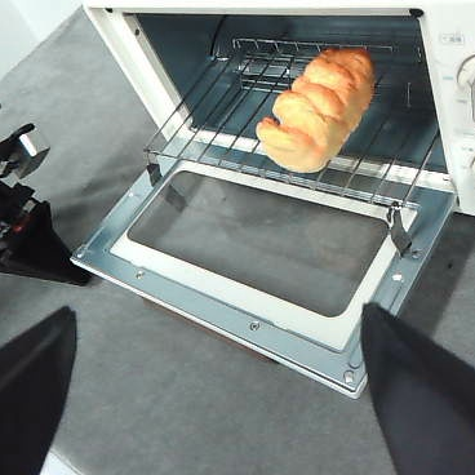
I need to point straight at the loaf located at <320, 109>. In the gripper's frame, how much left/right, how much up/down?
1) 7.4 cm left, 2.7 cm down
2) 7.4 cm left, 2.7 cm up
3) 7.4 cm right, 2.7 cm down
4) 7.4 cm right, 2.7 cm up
3

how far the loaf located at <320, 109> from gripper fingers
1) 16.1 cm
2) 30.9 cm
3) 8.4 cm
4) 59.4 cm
2

